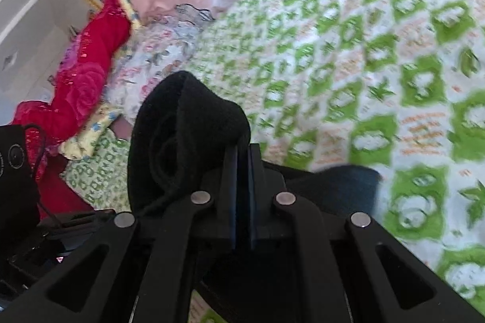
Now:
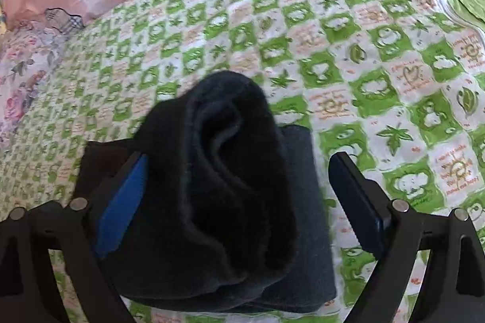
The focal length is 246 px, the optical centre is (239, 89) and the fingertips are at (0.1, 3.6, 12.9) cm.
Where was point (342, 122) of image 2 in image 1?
[425, 163]
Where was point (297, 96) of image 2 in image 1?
[390, 115]
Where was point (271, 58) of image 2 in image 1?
[374, 60]
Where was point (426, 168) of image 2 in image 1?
out of view
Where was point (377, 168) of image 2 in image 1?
[440, 241]
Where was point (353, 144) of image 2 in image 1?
[429, 196]
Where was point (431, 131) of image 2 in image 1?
out of view
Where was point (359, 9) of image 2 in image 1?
out of view
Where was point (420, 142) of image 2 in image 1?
out of view
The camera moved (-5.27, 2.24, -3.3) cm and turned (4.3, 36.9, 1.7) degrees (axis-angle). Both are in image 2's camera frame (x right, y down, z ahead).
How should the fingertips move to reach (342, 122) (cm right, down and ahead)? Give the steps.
In image 1: (425, 163)
Lens distortion: too large to triangulate
Estimated depth ~ 17.0 cm
Right of the camera ~ 7.7 cm
Down from the camera ~ 2.5 cm
From the fingertips = (right, down, depth) - fingertips = (7.7, 2.5, 17.0) - (0.1, 3.6, 12.9) = (7.6, -1.1, 4.1) cm
Between the fingers? no
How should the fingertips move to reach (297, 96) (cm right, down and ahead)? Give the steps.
In image 1: (390, 115)
Lens distortion: too large to triangulate
Estimated depth ~ 20.6 cm
Right of the camera = (x - centre x) * depth / focal length = (297 - 239) * 20.6 / 246 = 4.9 cm
Down from the camera = (y - centre y) * depth / focal length = (96 - 89) * 20.6 / 246 = 0.6 cm
From the fingertips = (right, down, depth) - fingertips = (4.9, 0.6, 20.6) - (0.1, 3.6, 12.9) = (4.8, -3.0, 7.7) cm
Between the fingers? no
